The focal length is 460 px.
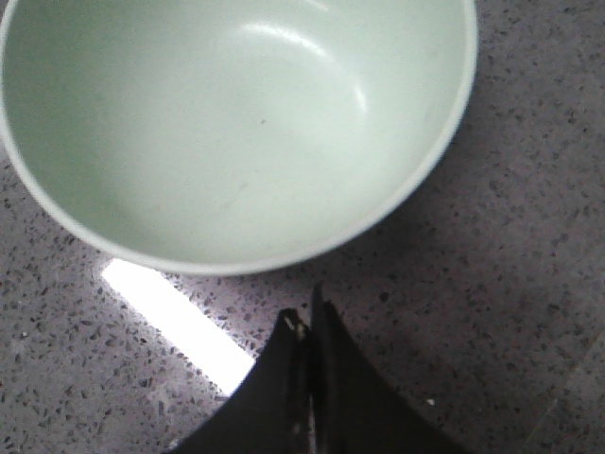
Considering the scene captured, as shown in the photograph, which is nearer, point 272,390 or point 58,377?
point 272,390

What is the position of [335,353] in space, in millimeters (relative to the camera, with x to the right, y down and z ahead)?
(7, 26, 89)

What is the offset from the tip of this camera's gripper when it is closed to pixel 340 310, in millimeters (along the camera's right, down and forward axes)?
(11, 1, 46)

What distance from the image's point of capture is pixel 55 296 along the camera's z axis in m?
0.171

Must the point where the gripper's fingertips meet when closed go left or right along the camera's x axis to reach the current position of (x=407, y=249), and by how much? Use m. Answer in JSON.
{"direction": "right", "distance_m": 0.036}

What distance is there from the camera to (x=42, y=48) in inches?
5.39

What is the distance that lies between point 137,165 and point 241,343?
7.1 cm

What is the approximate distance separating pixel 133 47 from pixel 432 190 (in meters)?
0.118

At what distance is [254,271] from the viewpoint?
0.343ft

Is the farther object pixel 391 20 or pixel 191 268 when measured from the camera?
pixel 391 20

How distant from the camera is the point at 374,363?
15.7 cm

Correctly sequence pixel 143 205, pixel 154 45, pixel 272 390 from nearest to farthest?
1. pixel 272 390
2. pixel 143 205
3. pixel 154 45

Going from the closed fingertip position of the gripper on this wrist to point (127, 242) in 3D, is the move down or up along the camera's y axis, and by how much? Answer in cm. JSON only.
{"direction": "up", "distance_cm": 2.6}

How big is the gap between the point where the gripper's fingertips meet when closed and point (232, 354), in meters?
0.054

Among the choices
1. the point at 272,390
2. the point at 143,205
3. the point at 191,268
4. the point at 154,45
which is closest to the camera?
the point at 272,390

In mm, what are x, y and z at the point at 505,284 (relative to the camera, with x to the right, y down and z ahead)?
(71, 23, 161)

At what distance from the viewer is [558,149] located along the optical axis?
0.566 feet

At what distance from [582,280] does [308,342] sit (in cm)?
11.4

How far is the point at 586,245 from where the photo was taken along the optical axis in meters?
0.163

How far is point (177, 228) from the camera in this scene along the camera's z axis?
0.146 meters

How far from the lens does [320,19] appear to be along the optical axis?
17.3cm

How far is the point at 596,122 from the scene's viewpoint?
0.174 metres

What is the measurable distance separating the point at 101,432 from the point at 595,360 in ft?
0.540

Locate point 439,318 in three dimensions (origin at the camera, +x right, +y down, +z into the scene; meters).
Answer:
(0.048, 0.035, 0.159)

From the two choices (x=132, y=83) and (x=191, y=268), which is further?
(x=132, y=83)

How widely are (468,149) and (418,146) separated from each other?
5.3 cm
